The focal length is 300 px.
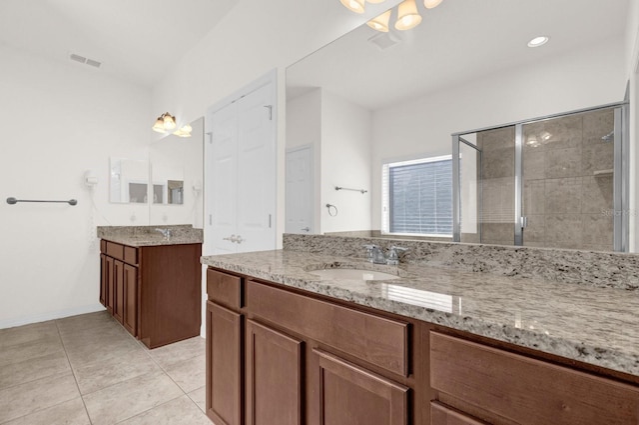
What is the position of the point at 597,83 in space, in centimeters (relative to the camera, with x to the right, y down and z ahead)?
(83, -38, 89)

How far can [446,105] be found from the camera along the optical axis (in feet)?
3.97

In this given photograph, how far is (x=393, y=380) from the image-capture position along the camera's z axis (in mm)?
765

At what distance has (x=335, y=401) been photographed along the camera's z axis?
2.93 feet

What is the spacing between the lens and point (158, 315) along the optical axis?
2.49 meters

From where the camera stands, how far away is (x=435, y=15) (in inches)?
49.8

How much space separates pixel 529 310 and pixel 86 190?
13.7ft

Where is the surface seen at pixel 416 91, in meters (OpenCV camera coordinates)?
(0.42, -0.53, 1.30)

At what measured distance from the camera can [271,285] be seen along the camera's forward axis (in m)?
1.15

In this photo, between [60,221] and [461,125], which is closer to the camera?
[461,125]

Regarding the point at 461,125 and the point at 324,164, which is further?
the point at 324,164

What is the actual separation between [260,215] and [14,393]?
1.82m

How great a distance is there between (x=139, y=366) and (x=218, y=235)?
1.09 metres

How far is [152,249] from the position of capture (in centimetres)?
246

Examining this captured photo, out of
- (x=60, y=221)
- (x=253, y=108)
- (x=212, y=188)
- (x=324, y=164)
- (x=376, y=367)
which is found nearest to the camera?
(x=376, y=367)

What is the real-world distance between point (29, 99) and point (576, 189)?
4472mm

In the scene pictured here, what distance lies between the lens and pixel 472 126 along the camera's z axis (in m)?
1.14

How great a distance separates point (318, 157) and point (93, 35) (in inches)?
106

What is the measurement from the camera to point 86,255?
341 centimetres

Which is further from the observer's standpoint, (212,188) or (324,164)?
(212,188)

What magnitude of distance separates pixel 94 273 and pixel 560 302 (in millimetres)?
4238

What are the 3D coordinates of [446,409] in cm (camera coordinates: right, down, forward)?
(28, 43, 66)

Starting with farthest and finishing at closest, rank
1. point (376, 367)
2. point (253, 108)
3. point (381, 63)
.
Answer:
point (253, 108), point (381, 63), point (376, 367)
